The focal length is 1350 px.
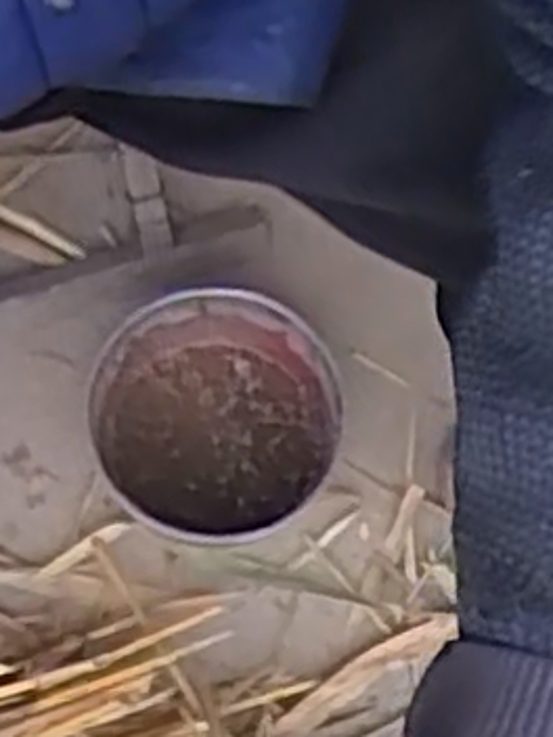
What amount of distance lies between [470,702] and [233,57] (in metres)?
0.251

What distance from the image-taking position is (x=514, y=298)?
375mm

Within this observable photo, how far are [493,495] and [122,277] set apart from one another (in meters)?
0.586

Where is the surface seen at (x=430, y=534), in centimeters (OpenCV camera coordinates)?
(10.2, 11.1, 89.3)

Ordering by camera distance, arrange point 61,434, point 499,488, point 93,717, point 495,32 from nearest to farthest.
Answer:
point 499,488 → point 495,32 → point 93,717 → point 61,434

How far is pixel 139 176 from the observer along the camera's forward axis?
88.4cm

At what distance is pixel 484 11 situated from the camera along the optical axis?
0.430 meters

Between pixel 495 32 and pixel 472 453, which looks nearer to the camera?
pixel 472 453

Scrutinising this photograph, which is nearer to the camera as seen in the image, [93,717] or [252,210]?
[93,717]

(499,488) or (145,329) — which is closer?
(499,488)

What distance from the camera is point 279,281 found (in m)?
0.944

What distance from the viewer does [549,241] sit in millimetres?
368

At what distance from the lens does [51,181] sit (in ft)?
3.086

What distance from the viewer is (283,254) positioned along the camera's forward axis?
0.947 m

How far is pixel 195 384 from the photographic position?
901 millimetres

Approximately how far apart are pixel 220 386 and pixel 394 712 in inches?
9.59

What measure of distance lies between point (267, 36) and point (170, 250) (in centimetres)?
43.6

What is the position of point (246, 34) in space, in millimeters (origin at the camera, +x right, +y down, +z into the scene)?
(-11, -114, 481)

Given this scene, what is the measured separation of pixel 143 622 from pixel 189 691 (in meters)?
0.054

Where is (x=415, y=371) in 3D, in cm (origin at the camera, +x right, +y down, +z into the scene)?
(9.5, 0.3, 93.8)

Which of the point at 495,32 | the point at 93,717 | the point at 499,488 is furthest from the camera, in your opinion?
the point at 93,717

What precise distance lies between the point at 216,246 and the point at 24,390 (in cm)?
16.3

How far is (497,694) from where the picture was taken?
0.325m
